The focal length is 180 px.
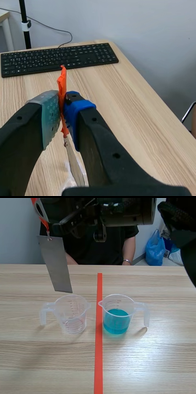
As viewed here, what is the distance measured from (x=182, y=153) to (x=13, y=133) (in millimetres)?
501

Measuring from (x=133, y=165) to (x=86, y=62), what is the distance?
0.63 metres

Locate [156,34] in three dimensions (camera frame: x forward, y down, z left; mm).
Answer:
(747, -256, -233)

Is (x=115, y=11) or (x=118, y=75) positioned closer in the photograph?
(x=118, y=75)

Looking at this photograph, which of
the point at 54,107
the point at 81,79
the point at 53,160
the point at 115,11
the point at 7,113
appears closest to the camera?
the point at 54,107

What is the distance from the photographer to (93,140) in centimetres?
7.6

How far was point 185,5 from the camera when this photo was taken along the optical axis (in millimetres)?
654

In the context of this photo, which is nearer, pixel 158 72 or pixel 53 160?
pixel 53 160

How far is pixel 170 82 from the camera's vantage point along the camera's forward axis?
0.88 meters

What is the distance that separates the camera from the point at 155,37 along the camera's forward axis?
29.86 inches

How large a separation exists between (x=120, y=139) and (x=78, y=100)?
15.76 inches

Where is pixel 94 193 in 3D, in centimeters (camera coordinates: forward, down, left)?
(4.5, 2.4, 0.1)

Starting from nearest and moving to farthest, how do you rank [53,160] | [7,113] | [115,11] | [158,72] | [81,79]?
1. [53,160]
2. [7,113]
3. [81,79]
4. [115,11]
5. [158,72]

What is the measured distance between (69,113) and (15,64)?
22.67 inches

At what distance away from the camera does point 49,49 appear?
2.257 ft

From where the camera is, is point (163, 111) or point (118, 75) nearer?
point (163, 111)

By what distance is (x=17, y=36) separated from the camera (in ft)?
3.23

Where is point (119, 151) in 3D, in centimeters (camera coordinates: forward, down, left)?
(7.0, 2.0, -0.8)

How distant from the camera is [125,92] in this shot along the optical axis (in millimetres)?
615

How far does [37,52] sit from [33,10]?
30.3 cm

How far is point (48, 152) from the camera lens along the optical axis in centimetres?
43.6

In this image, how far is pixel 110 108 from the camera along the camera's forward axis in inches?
22.01

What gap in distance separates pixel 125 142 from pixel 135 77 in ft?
0.88
